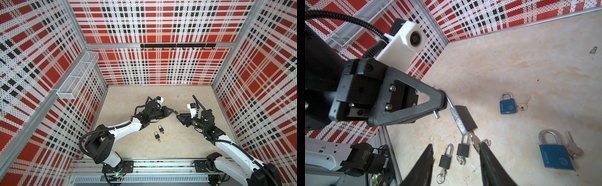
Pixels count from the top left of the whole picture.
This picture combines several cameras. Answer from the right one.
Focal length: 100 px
Would you need to slide right to line up with the key near (475, 141)?
Answer: yes
How should I move, left or right, to get my gripper in line with the small blue padlock near (507, 106)?
Answer: right
find the forward offset of the large blue padlock near (555, 158) from the fingertips along the approach axis
Give it in cm. Round it.
Answer: 5 centimeters
Say whether the arm needs to shift left or right to align with the large blue padlock near (555, 158).
Answer: right
My hand camera: how far up or down to the dark padlock near (464, 119) from my aim, in cm? Round it.
Answer: up 2 centimeters
How far does the TCP still need to travel forward to reach the level of the small blue padlock near (507, 106), in cm? Round it.
Answer: 17 centimeters
